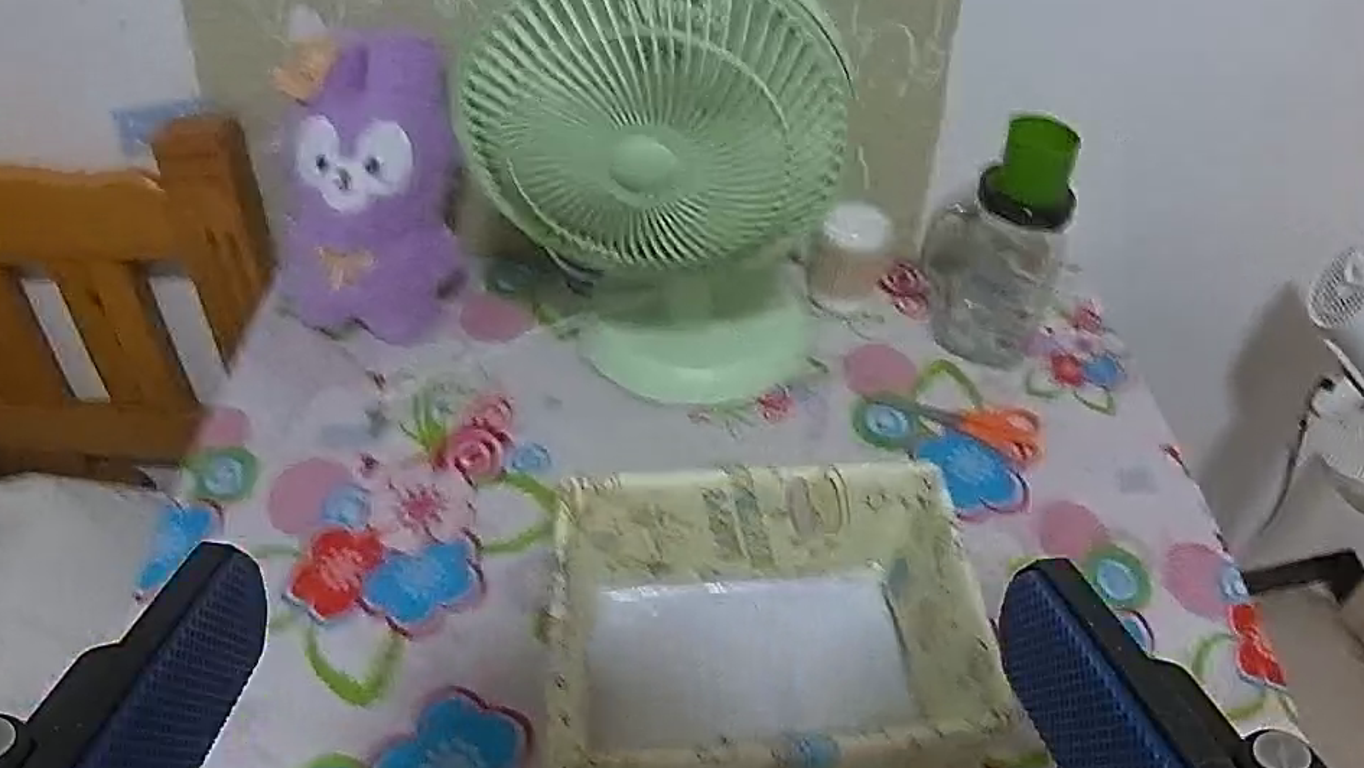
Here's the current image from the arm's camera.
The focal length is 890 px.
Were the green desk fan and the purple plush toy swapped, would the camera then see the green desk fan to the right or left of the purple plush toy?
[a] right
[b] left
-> b
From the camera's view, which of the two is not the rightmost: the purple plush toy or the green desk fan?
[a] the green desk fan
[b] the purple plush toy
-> b
